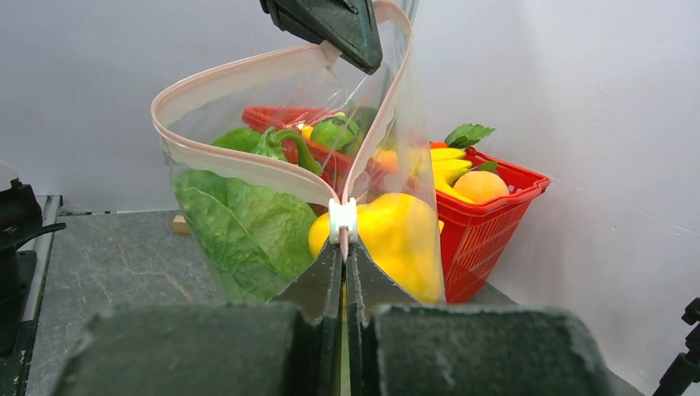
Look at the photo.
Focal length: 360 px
In camera coordinates, pixel <360, 265> has a depth of 4.1 in.
Comparing pixel <659, 88> and pixel <503, 374>, the smaller distance from the camera belongs to pixel <503, 374>.
The z-distance from the camera to pixel <576, 154> is 23.8 in.
Of pixel <169, 30> and pixel <678, 289>, the one sitting further away is pixel <169, 30>.
The camera sees pixel <101, 198> at a depth of 28.5 in.
The distance of pixel <678, 289> from pixel <576, 154> is about 9.5 in.
